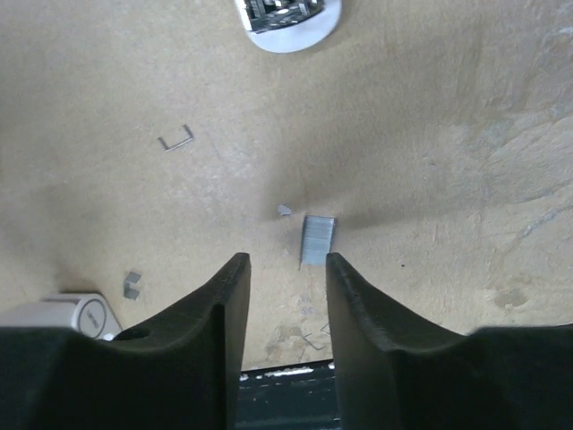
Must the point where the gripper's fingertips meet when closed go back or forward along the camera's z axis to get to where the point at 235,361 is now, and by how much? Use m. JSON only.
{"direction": "back", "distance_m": 0.048}

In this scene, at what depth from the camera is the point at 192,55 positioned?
0.435ft

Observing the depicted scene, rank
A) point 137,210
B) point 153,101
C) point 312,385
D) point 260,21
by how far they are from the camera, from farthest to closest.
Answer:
point 312,385, point 137,210, point 153,101, point 260,21

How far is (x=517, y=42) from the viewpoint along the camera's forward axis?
0.117 m

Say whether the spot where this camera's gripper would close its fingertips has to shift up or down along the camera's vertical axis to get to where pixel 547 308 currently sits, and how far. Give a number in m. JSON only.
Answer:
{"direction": "down", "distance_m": 0.025}

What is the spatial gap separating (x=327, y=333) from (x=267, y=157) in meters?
0.102

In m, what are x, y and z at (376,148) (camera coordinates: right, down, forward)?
(0.033, -0.024, 0.141)

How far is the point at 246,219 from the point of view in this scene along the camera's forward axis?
0.547 ft

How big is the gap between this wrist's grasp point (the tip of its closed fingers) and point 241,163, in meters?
0.042

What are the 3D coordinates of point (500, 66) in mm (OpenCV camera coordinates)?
(67, -47, 121)

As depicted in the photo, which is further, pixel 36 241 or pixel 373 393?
pixel 36 241

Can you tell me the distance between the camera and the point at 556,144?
0.431 feet

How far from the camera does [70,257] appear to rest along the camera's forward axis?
195 mm

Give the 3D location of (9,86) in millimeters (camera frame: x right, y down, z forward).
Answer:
(-105, -49, 148)

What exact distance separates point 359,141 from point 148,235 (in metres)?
0.104

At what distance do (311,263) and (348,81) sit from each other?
0.081 metres

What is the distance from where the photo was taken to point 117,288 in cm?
20.3

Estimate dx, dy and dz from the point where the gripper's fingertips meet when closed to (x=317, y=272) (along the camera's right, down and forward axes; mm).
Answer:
(14, 9, 28)

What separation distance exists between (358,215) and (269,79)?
0.208ft

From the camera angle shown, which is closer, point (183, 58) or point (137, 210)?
point (183, 58)

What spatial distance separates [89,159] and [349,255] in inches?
4.60

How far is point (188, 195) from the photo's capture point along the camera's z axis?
0.164 m

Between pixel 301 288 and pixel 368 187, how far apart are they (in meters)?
0.062

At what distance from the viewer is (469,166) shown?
14.0cm

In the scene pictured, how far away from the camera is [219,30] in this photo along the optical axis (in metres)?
0.127

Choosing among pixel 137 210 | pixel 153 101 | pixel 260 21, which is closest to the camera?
pixel 260 21

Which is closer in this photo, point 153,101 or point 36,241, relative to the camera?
point 153,101
